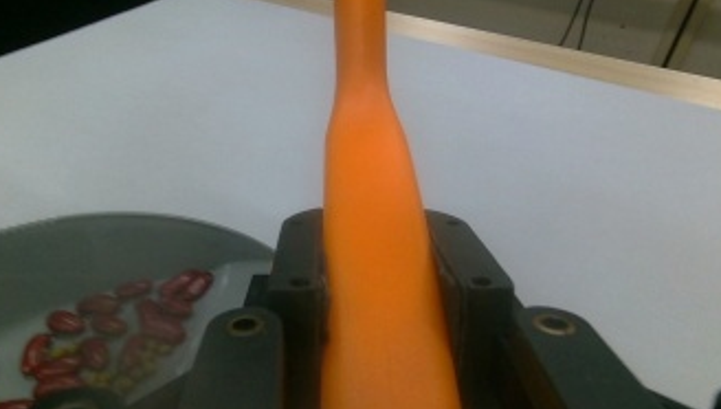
[INFO] farther object (the point at x=392, y=392 | the point at x=71, y=199): The point at x=71, y=199
[INFO] depth of the point at x=401, y=227: 10.0 cm
[INFO] camera depth of the point at x=620, y=264: 21.0 cm
[INFO] nearer of the point at x=693, y=122 and the point at x=530, y=399: The point at x=530, y=399
